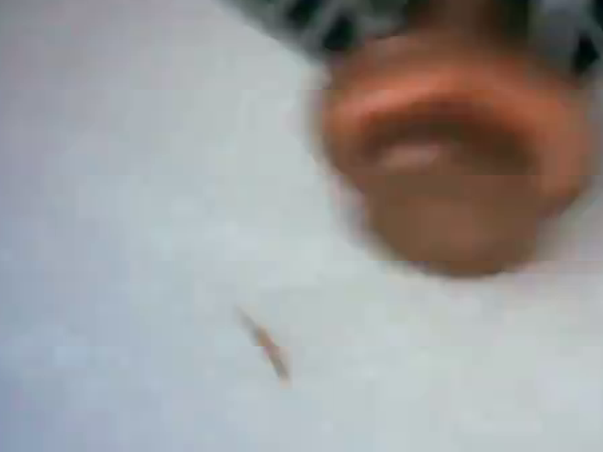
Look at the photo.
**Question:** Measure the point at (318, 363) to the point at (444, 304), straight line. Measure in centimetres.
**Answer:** 3.4 centimetres

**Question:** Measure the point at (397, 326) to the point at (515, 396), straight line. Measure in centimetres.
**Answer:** 4.4 centimetres

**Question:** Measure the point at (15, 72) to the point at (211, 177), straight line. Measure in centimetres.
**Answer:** 3.9 centimetres

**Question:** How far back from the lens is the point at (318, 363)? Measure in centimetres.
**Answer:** 14.8 centimetres

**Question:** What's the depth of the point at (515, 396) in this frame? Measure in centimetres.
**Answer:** 16.2 centimetres

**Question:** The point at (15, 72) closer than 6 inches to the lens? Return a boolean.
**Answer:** true

